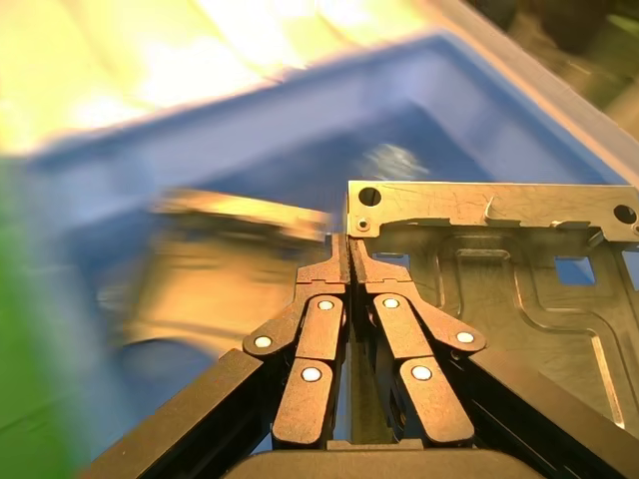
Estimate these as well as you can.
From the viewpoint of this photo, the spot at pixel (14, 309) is 52.2 cm away.
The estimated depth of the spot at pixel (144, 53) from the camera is 42.2 cm.
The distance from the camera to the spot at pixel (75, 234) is 27.5 cm.
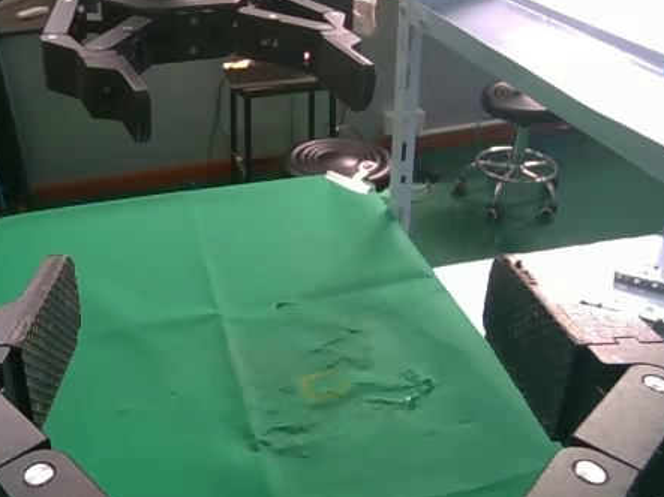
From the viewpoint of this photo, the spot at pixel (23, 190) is 206.7 cm away.
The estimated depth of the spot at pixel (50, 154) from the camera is 231.2 cm.
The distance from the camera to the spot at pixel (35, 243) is 79.3 cm.
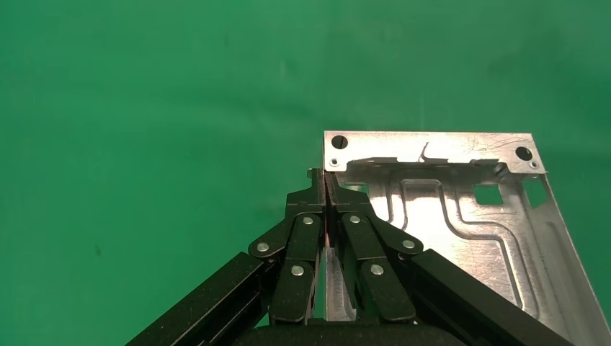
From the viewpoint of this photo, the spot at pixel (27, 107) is 22.7 cm away.
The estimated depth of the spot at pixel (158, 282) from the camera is 21.3 cm.
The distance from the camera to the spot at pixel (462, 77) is 24.0 cm.
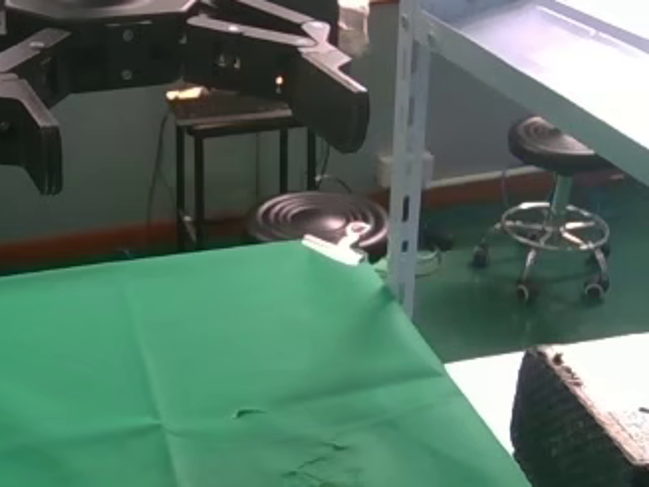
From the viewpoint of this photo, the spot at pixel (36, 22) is 34.1 cm away.
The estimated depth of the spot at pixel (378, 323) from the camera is 83.0 cm.
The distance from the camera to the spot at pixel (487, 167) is 288.3 cm.
